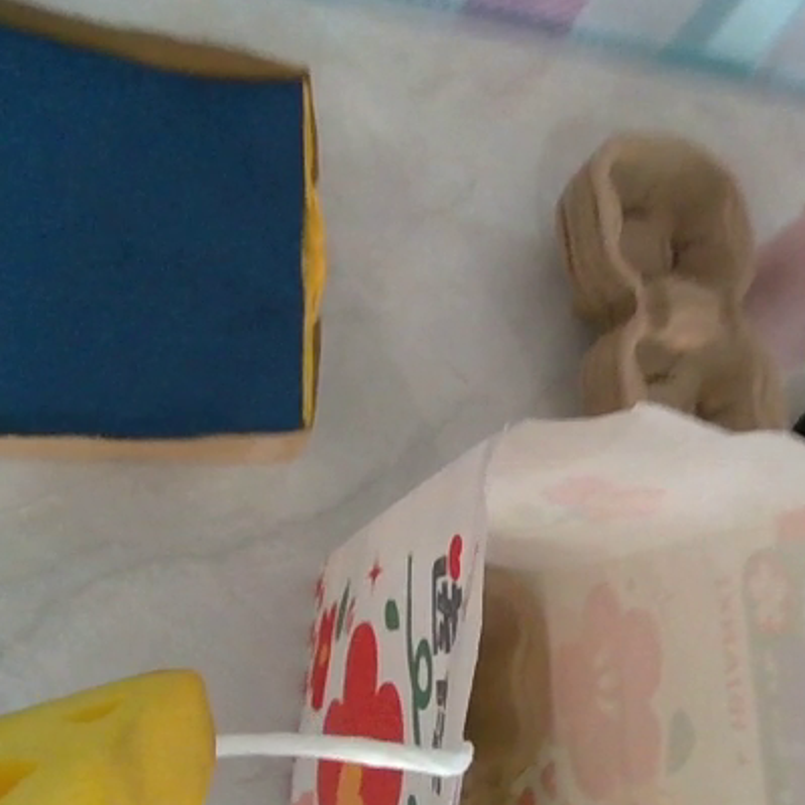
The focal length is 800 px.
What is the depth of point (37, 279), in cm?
35.8
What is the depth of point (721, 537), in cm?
28.4
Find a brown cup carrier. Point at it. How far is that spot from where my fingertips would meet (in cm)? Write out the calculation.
Where the fingertips would meet: at (519, 709), depth ≈ 9.3 cm
Brown cup carrier: at (652, 216), depth ≈ 50.3 cm
Forward = object depth - fingertip depth = 50.3 - 9.3 = 41.0 cm
Right of the fingertips ≈ 8.8 cm
Down from the fingertips ≈ -15.8 cm
Distance = √(forward² + right² + down²) = √(41.0² + 8.8² + (-15.8)²) = 44.8 cm
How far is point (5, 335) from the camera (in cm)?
34.6
